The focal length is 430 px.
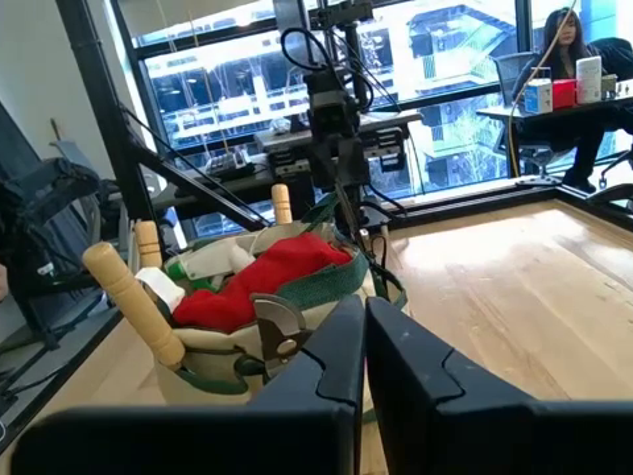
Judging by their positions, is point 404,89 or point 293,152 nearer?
point 293,152

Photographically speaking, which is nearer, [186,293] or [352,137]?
[186,293]

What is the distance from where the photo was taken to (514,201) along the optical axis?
29.57 inches

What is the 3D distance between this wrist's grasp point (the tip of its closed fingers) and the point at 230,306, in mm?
200

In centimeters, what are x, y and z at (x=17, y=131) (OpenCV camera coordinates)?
(-209.4, -74.5, 302.5)

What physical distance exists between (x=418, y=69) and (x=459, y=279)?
3496 millimetres

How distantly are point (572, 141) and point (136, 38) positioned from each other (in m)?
3.448

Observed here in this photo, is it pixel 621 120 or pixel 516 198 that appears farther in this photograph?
pixel 621 120

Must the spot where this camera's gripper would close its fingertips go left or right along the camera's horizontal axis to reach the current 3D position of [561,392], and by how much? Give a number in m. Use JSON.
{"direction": "right", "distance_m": 0.174}

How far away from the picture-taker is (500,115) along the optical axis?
2.519m

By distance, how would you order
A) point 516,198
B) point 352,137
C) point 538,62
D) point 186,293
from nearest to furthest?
point 186,293
point 352,137
point 516,198
point 538,62

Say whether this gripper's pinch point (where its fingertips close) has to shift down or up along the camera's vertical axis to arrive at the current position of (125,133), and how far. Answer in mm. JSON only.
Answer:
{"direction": "up", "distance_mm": 196}

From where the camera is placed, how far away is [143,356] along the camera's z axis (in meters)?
0.513

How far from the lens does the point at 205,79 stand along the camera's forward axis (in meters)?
3.744

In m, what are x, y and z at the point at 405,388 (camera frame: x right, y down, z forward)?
(0.014, 0.024, 0.068)

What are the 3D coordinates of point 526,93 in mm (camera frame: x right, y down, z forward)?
(1150, -789, 2286)

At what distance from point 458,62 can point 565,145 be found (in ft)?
4.657

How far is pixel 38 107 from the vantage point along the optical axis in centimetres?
324.2

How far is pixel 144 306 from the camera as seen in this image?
0.263 m

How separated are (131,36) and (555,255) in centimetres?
399.0

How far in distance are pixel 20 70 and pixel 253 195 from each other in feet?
9.860

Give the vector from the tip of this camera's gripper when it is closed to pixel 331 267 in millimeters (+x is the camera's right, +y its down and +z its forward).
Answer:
(-3, 1, 172)

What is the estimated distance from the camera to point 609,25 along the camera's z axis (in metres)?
3.421

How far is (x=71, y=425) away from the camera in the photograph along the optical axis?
3.5 centimetres

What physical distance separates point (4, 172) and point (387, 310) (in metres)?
3.331

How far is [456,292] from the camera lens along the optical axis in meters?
0.502

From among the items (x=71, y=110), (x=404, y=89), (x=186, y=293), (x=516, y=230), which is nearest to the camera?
(x=186, y=293)
